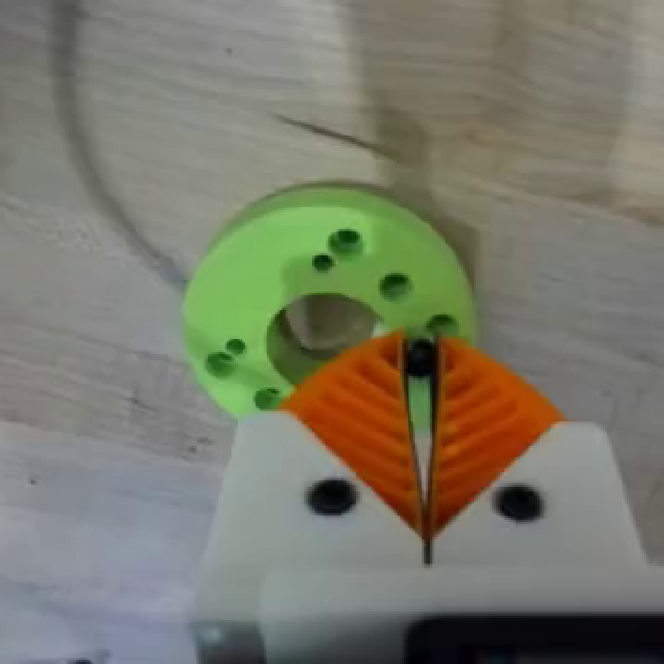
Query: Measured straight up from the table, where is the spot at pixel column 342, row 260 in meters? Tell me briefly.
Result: It's 0.021 meters up.
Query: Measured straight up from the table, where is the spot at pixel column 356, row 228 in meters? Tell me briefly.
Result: It's 0.020 meters up.
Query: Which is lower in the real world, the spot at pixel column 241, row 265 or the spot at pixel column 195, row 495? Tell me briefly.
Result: It's the spot at pixel column 195, row 495.
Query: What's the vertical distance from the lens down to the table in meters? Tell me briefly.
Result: The camera is at 0.190 meters.
